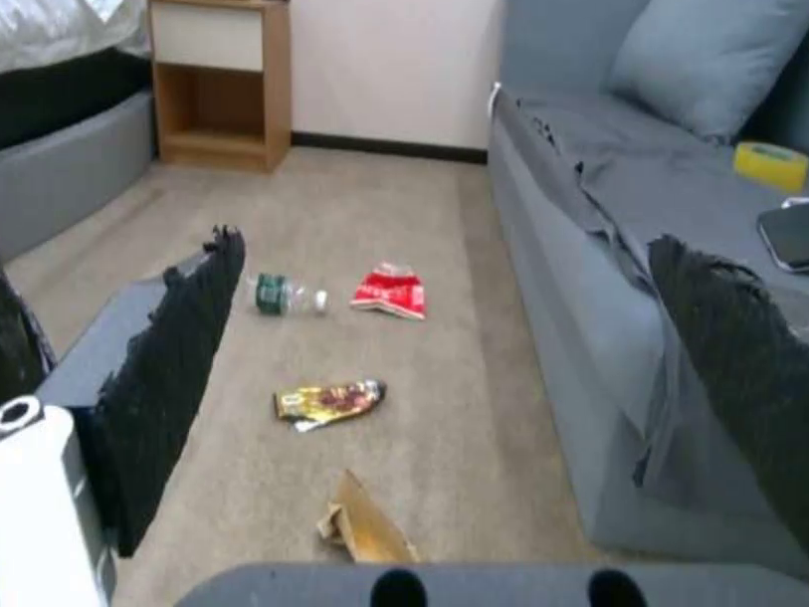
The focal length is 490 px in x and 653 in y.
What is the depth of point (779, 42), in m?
1.096
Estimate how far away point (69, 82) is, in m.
1.310
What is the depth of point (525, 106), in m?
1.285
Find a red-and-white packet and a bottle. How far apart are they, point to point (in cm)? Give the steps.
Red-and-white packet: at (392, 290), depth ≈ 113.2 cm
Bottle: at (276, 295), depth ≈ 104.6 cm
Offset in the image plane ≈ 24.9 cm
Depth offset = 113.2 − 104.6 = 8.6 cm
Straight-line distance = √(offset in the image plane² + depth offset²) = √(24.9² + 8.6²) = 26.3 cm
